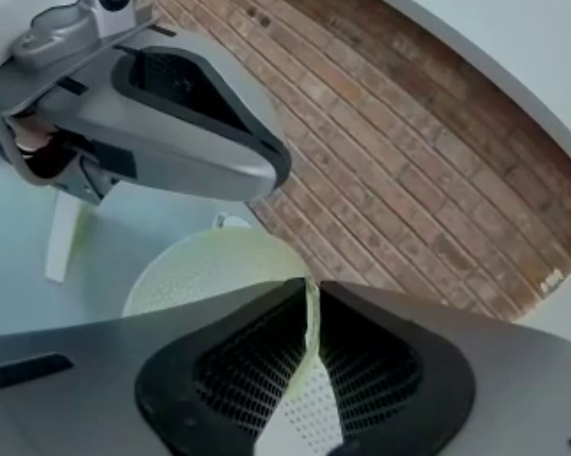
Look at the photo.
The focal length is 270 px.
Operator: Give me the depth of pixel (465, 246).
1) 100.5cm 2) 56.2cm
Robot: 2
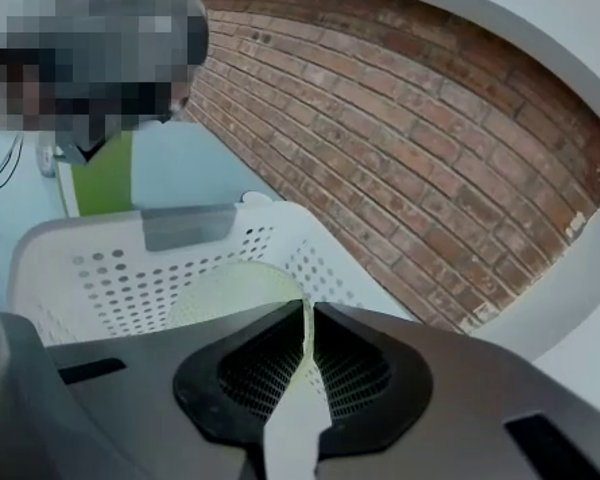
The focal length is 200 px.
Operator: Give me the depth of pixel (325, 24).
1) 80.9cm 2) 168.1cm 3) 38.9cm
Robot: 3
